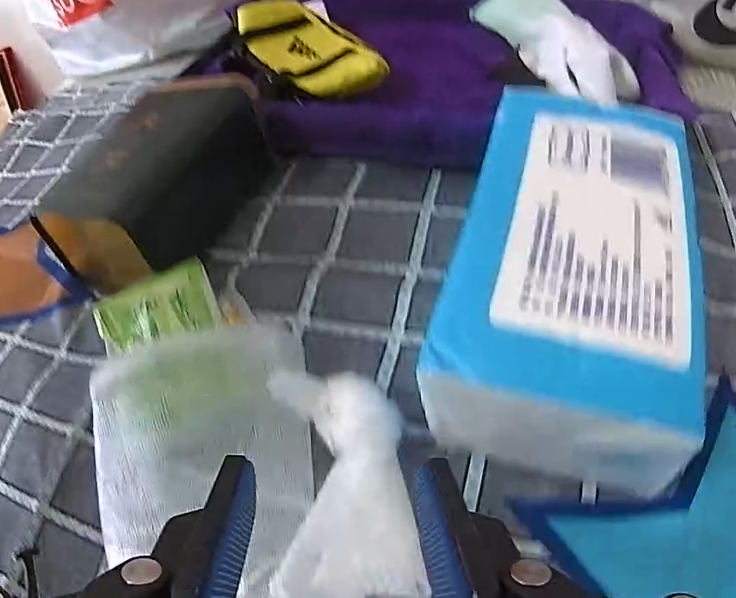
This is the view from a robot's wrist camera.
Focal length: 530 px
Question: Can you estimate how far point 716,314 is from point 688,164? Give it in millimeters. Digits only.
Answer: 70

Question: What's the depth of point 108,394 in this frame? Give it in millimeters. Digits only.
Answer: 173

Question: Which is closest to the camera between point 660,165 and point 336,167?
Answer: point 660,165

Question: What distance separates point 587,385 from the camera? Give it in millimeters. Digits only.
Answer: 136

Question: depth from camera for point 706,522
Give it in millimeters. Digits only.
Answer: 149

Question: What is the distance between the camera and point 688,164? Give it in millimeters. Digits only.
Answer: 186

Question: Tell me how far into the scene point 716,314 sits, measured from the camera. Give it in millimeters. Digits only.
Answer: 204

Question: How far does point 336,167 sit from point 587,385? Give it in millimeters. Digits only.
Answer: 205

